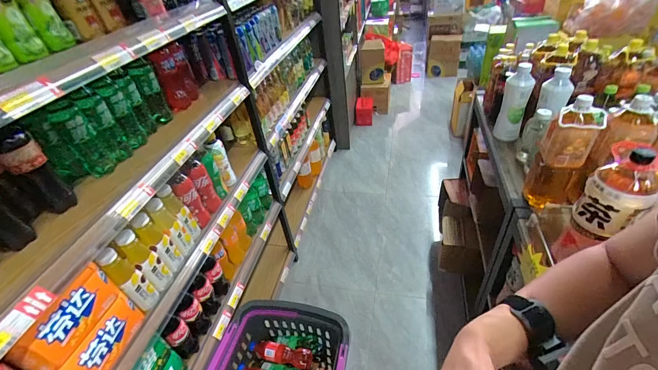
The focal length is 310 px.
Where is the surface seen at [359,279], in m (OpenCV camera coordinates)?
(0.181, 0.554, 1.816)

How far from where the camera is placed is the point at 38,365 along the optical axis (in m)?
0.563

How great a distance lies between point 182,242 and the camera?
2.948 feet

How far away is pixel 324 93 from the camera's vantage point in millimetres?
2320

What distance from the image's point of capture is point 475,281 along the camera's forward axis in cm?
154.9

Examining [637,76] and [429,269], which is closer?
[637,76]

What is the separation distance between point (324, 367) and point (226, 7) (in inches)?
54.64

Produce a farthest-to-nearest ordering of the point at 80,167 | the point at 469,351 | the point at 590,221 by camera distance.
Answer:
1. the point at 80,167
2. the point at 590,221
3. the point at 469,351

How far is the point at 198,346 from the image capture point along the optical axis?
103.1 cm

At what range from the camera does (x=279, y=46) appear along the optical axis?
4.574ft

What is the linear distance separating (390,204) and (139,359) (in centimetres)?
183.5

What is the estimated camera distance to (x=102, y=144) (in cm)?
74.2

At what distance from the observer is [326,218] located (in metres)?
2.169

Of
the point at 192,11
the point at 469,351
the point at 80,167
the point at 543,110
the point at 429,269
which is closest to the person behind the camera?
the point at 469,351

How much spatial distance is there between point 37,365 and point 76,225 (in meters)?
0.253

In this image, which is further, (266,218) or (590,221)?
(266,218)

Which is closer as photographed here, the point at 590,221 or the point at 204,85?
the point at 590,221

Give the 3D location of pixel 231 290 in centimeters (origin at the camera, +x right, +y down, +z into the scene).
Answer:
(-37.5, 40.7, 119.9)

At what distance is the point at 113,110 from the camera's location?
2.471 feet

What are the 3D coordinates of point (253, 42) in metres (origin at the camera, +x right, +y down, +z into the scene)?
(-0.280, -0.529, 1.156)

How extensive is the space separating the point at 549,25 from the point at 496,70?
137.0 cm

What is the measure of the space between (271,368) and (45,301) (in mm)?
795

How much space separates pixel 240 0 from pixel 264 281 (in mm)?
1342
